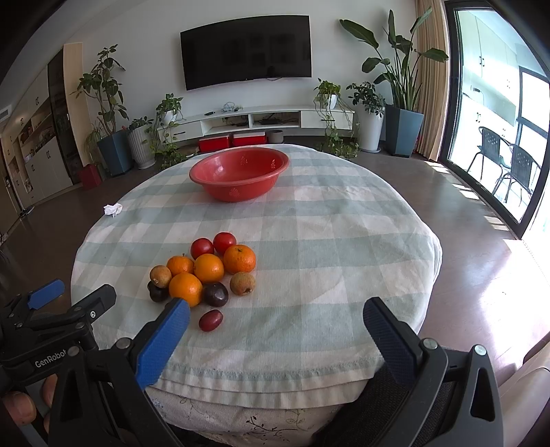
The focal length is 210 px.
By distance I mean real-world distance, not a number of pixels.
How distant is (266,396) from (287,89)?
2435 millimetres

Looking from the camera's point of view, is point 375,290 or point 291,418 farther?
point 375,290

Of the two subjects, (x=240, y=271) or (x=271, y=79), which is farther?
(x=271, y=79)

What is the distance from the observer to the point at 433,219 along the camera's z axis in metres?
1.098

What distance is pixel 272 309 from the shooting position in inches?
8.50

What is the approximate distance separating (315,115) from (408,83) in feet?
3.528

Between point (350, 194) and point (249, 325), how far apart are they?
0.309m

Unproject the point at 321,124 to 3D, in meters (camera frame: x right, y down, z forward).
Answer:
(0.443, -1.095, 1.778)

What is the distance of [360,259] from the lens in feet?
0.865

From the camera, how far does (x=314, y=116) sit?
1730 millimetres

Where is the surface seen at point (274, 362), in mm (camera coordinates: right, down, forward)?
(-1, 114, 171)

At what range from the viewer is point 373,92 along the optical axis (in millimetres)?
1584

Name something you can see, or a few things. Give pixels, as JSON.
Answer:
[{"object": "window", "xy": [498, 137]}]

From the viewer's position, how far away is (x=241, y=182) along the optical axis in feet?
1.054

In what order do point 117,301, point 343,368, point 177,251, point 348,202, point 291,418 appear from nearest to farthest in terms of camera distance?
point 291,418, point 343,368, point 117,301, point 177,251, point 348,202

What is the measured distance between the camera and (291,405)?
133 millimetres

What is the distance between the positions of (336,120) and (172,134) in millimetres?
1663

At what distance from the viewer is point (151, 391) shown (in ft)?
0.449
